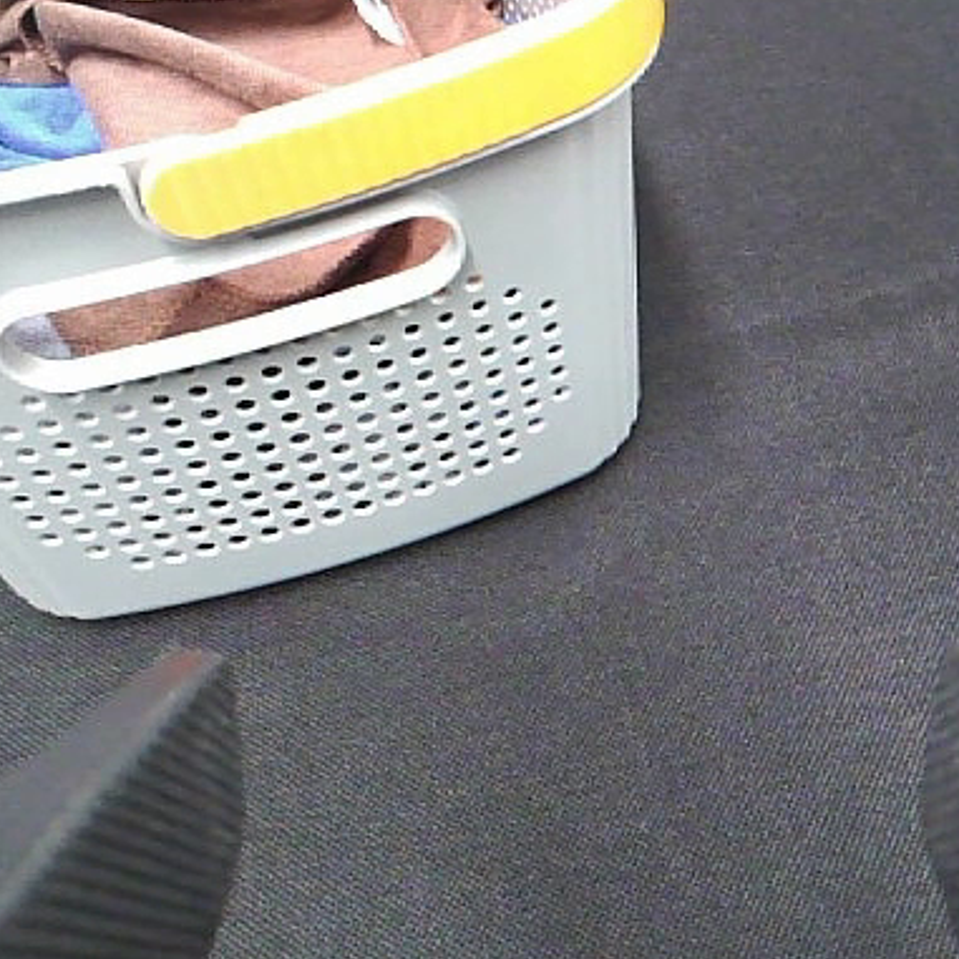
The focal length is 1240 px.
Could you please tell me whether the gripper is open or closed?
It is open.
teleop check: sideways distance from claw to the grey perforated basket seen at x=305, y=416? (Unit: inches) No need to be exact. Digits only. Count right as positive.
-3
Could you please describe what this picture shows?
A light grey perforated plastic basket with a yellow handle, filled with brown and blue fabric, sits on a dark textured surface in front of gripper fingers.
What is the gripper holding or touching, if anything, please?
The gripper does not appear to be holding anything.
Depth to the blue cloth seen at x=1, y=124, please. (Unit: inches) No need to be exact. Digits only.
19
